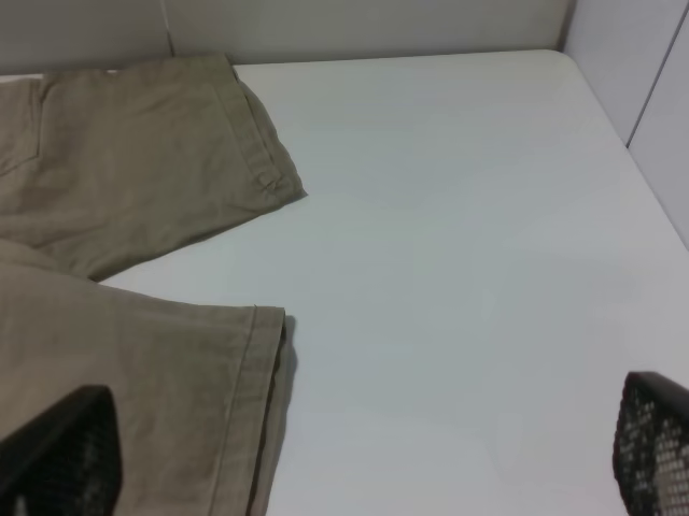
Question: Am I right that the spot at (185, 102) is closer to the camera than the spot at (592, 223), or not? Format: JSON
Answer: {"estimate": false}

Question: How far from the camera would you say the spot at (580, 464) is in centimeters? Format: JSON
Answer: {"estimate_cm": 38.6}

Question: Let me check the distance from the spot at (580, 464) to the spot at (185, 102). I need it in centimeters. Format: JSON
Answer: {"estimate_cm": 44.3}

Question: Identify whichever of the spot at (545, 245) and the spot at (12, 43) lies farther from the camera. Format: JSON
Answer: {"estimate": "spot at (12, 43)"}

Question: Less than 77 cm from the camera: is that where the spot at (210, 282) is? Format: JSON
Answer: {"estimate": true}

